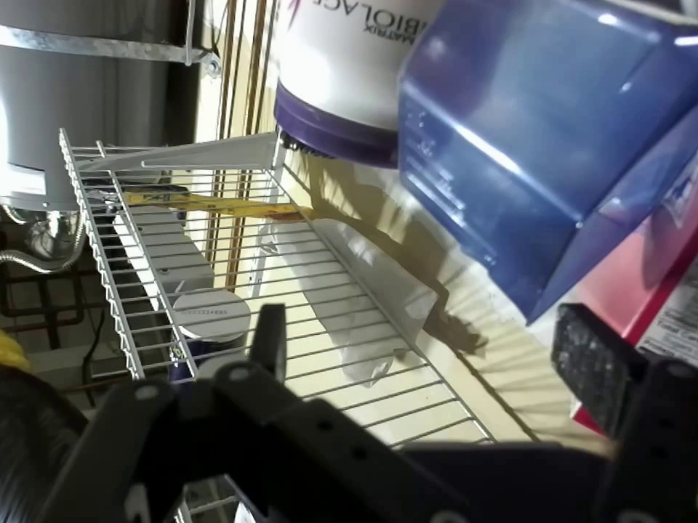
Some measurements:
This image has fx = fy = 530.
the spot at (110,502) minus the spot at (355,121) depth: -15 centimetres
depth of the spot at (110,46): 102 centimetres
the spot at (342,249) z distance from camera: 74 centimetres
